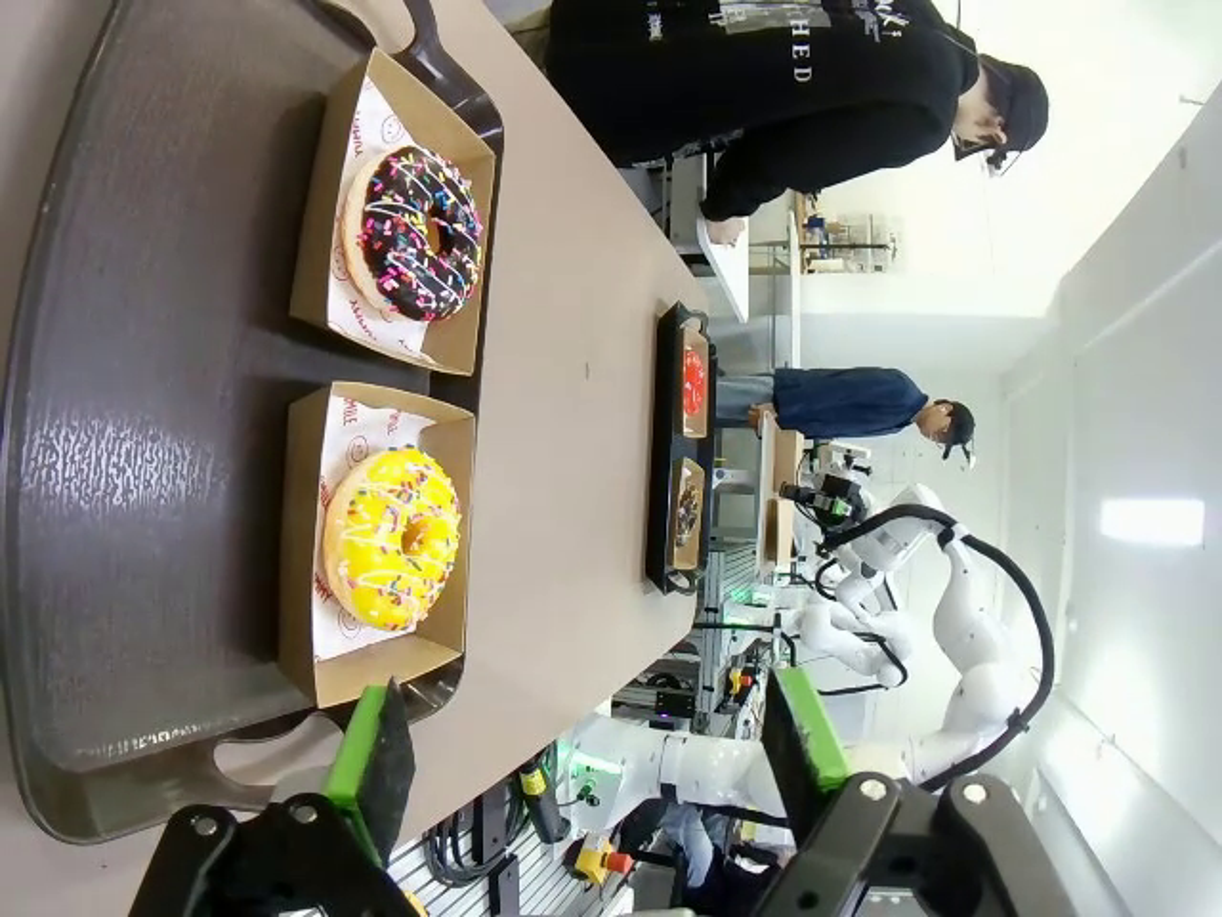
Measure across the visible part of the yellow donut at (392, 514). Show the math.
True size: about 8.9 cm
Opposite edges: (391, 451), (391, 629)
Size in pixels = 629 - 451 = 178 px
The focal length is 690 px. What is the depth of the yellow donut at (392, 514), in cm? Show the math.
Depth = focal length * true size / size in pixels = 690 * 8.9 / 178 = 34.5 cm
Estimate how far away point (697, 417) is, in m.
0.96
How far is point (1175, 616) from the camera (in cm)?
219.4
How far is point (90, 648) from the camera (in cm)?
19.7
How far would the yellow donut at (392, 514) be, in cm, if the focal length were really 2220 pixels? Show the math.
Depth = focal length * true size / size in pixels = 2220 * 8.9 / 178 = 111.0 cm
